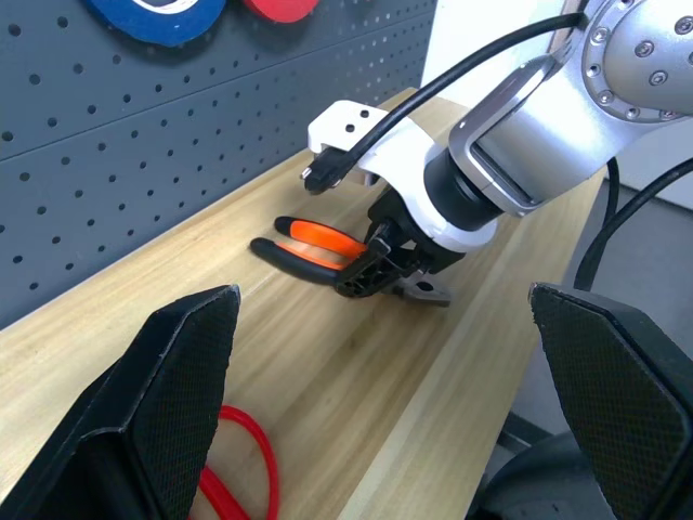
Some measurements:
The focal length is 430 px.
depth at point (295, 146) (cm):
47.0
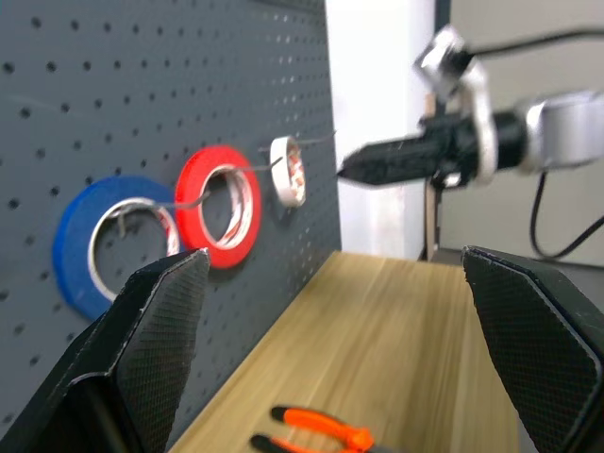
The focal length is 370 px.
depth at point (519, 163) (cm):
32.5
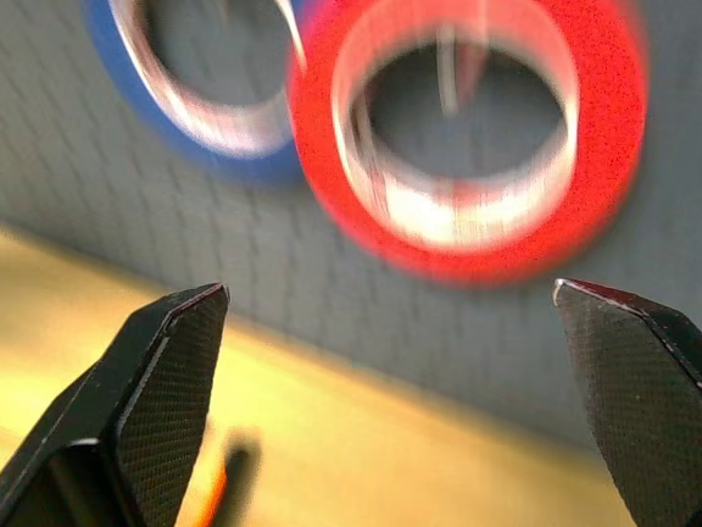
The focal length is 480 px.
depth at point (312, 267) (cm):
30.2
